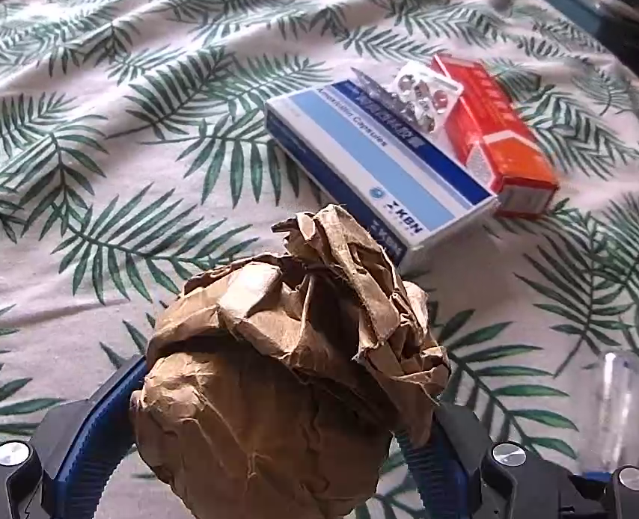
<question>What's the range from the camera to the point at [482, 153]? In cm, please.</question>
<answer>24.7 cm</answer>
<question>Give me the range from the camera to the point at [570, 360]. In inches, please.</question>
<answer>7.8 in</answer>
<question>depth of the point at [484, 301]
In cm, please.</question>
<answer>21.7 cm</answer>
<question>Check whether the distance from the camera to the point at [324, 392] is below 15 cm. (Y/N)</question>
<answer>Y</answer>
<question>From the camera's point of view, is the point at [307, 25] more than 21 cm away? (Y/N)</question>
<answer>Y</answer>
